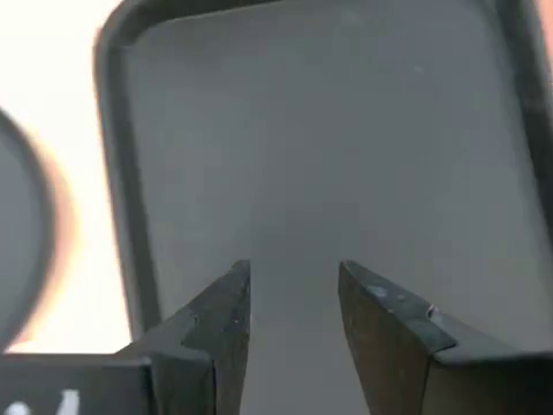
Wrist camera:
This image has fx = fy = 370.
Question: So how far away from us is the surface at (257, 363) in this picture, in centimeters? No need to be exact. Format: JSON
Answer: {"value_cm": 30}

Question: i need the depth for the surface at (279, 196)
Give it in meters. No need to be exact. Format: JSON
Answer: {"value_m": 0.31}

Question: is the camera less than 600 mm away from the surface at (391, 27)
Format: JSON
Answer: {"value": true}

